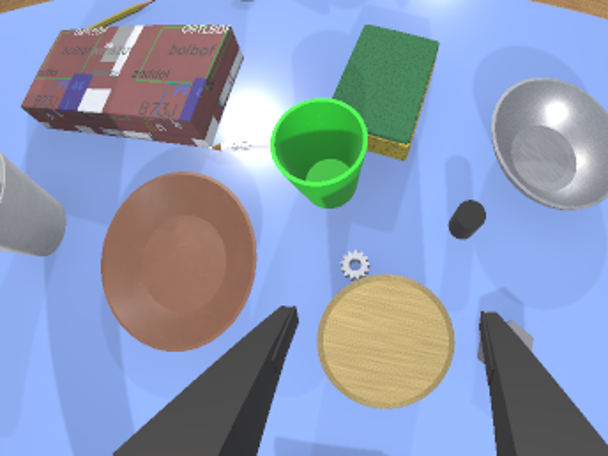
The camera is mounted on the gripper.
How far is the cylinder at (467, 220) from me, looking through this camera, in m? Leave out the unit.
0.284
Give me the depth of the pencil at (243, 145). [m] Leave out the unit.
0.360
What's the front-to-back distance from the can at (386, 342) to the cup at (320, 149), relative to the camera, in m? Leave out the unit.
0.131
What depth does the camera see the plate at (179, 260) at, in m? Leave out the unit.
0.347
